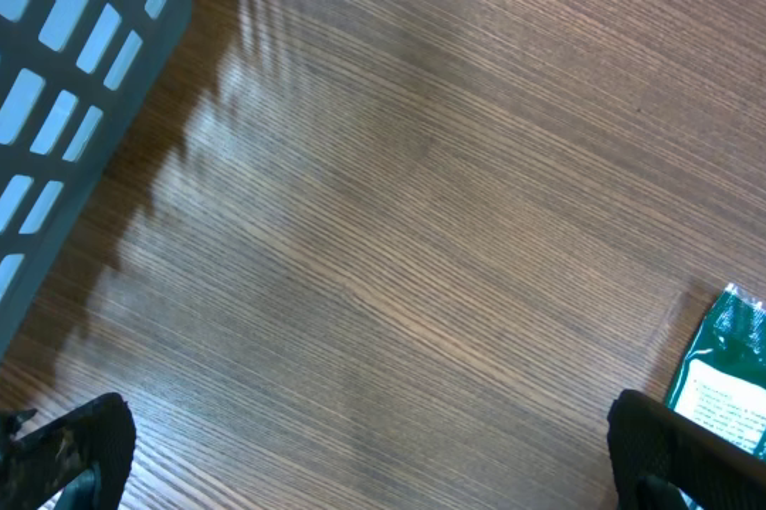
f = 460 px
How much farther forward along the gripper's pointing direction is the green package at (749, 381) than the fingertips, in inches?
Roughly 4.9 in ahead of the tips.

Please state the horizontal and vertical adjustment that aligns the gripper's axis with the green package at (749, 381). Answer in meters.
It's 0.208 m to the right and 0.101 m down in the gripper's frame.

